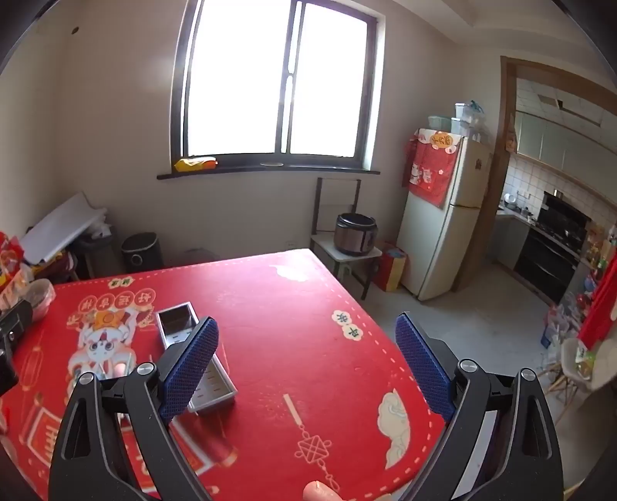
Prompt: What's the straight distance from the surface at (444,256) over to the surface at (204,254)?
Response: 1.71 m.

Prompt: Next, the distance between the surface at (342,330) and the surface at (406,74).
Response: 1.97 m.

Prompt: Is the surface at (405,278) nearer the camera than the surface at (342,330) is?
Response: No.

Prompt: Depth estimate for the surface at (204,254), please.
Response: 1.41 m.

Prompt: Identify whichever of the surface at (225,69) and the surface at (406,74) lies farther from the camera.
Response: The surface at (406,74).

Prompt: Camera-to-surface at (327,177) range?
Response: 1.58 m.

